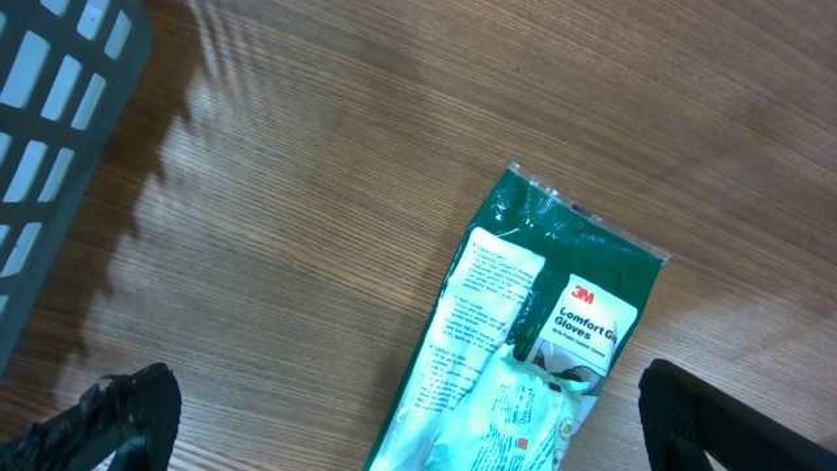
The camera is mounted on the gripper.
Taken left-right from the claw, the packet at x=551, y=274 is located 0.085 m to the right.
Only counting the approach direction, the packet at x=551, y=274 is forward of the fingertip plane by 0.163 m.
